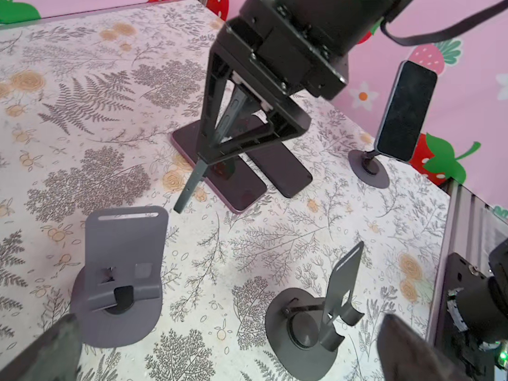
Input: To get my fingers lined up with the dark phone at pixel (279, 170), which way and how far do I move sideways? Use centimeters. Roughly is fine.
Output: Right 7 cm
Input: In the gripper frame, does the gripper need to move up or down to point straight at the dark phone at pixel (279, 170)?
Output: Down
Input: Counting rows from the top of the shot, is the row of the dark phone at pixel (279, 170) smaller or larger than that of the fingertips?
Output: Smaller
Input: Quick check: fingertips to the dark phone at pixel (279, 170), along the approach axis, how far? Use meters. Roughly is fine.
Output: 0.33 m
